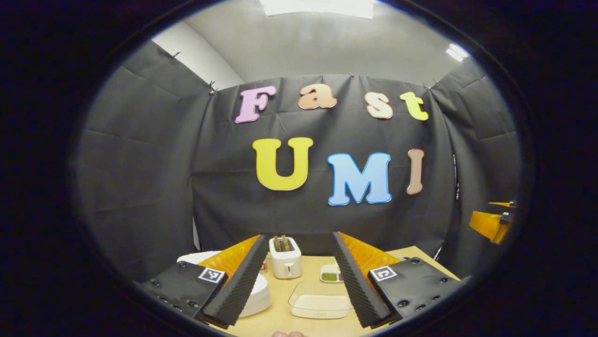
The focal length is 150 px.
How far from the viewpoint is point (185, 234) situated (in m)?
0.722

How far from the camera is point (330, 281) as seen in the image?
492 millimetres

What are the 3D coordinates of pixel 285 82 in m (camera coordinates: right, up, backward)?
(-0.098, 0.740, -0.909)

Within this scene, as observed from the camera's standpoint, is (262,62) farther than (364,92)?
Yes

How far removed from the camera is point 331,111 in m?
0.836

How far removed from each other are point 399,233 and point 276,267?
760mm

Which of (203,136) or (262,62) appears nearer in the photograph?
(203,136)

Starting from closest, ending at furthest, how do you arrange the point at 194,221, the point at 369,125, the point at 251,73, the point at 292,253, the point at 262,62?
the point at 292,253, the point at 369,125, the point at 194,221, the point at 262,62, the point at 251,73

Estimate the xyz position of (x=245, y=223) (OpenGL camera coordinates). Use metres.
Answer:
(-0.334, -0.376, -0.844)

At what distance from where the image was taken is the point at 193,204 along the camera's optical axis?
2.799ft

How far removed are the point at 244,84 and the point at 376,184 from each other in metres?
1.273

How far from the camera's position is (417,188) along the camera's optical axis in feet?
2.278

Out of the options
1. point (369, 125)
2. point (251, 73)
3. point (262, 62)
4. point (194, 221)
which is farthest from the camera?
point (251, 73)

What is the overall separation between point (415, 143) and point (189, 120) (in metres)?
1.560

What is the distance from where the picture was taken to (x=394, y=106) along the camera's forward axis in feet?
2.498

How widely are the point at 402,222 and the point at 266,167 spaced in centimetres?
92.4

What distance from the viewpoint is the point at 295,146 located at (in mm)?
841

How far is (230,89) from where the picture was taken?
38.30 inches

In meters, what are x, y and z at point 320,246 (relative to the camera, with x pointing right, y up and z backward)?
(0.131, -0.518, -0.790)

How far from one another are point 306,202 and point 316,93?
0.797 meters

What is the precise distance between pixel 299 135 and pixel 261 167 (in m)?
0.304

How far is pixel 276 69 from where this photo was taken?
6.146 ft

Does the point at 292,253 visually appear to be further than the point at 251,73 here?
No
